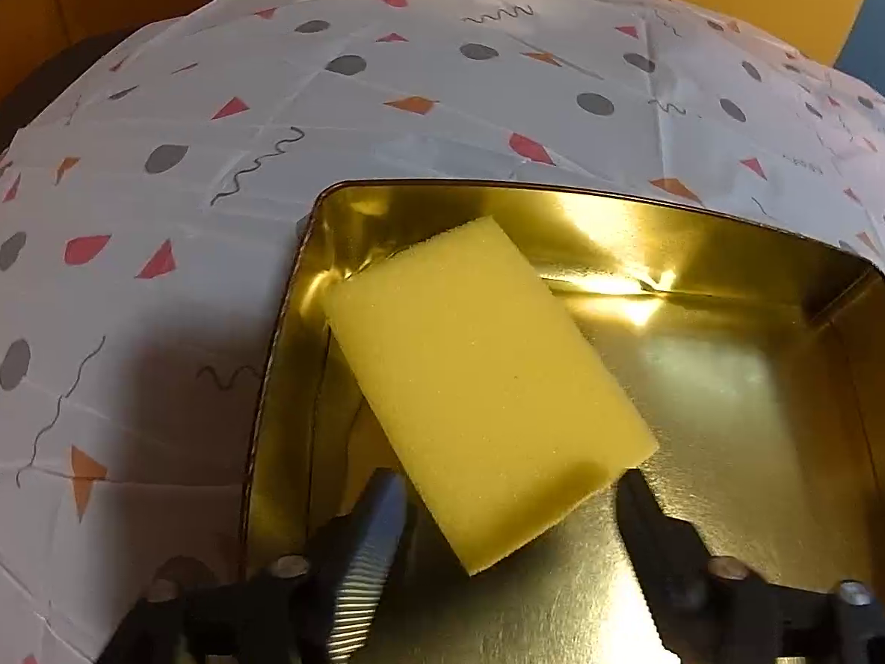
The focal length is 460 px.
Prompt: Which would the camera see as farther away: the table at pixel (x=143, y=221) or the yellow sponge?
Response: table

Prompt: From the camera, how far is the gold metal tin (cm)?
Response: 18.2

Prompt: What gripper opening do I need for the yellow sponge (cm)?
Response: 7.0

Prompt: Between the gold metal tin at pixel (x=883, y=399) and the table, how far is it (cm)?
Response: 40.5

